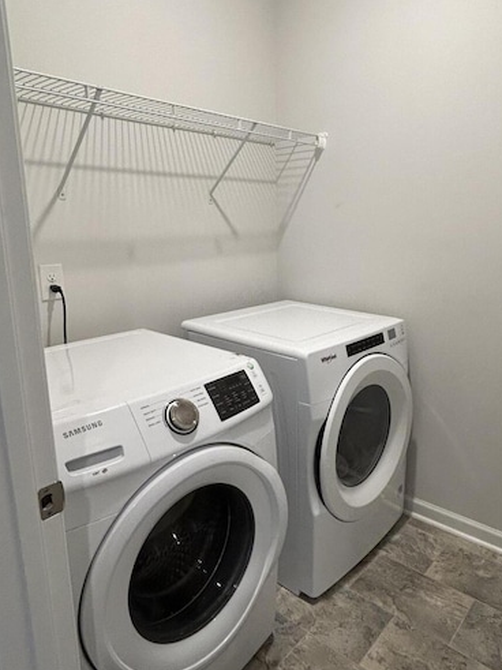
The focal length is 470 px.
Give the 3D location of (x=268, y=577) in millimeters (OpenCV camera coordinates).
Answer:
(58, 678, 1363)

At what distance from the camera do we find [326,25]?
1919mm

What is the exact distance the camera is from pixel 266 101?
2.16 metres

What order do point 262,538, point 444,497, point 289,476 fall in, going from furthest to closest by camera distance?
point 444,497
point 289,476
point 262,538

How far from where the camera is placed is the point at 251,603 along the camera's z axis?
1.29 metres

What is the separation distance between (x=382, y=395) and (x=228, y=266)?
886 mm

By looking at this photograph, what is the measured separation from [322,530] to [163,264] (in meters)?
1.15

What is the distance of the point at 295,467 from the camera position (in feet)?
5.07

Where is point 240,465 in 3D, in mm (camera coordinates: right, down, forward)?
(-16, 317, 1183)

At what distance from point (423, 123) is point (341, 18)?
0.59 metres

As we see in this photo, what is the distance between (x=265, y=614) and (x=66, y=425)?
907 millimetres

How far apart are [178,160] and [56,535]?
150 centimetres

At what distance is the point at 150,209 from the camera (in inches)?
72.9

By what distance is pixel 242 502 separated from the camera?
1290 millimetres

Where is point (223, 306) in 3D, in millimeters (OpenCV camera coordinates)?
(-111, -136, 2164)

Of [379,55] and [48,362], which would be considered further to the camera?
[379,55]

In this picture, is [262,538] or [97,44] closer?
[262,538]

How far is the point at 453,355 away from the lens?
1817mm

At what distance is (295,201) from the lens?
2211 millimetres

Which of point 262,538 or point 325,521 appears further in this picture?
point 325,521

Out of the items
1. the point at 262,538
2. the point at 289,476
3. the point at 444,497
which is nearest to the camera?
the point at 262,538

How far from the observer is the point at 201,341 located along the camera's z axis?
1.80m

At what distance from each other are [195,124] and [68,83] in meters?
0.58
